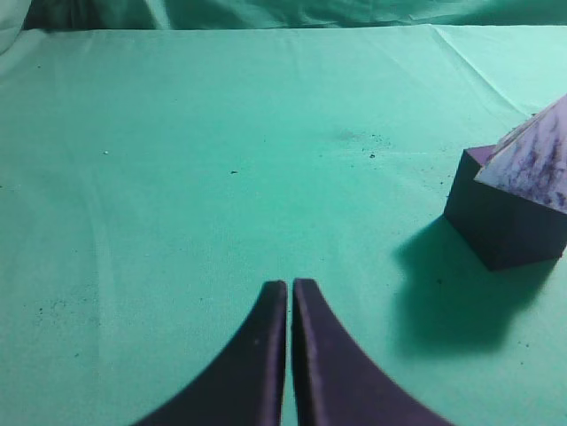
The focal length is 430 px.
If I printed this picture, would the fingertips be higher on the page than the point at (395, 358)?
yes
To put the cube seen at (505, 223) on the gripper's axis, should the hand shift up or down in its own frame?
down
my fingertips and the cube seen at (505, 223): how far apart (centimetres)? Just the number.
20.6
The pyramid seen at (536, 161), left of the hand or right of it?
right
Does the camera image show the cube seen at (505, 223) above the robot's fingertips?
yes
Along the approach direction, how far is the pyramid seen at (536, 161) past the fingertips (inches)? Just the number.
5.5
